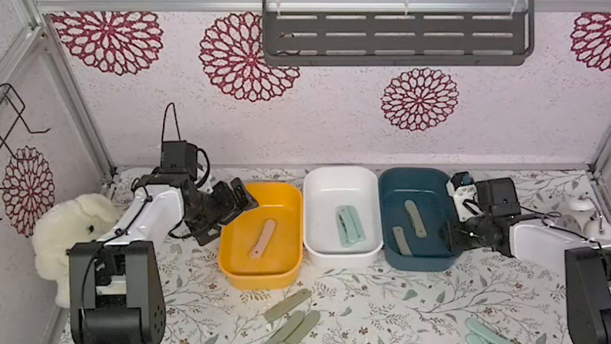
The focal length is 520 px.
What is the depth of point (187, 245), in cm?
110.0
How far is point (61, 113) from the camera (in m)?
1.100
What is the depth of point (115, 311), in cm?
60.0
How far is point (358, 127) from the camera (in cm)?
120.2
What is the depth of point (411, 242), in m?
1.094
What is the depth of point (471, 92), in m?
1.135
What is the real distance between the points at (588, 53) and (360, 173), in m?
0.525
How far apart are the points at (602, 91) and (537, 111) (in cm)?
13.7
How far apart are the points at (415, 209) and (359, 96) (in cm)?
27.6
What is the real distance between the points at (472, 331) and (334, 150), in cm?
53.2
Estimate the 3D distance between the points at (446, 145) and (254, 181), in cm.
46.6
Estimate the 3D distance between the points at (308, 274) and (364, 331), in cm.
16.8
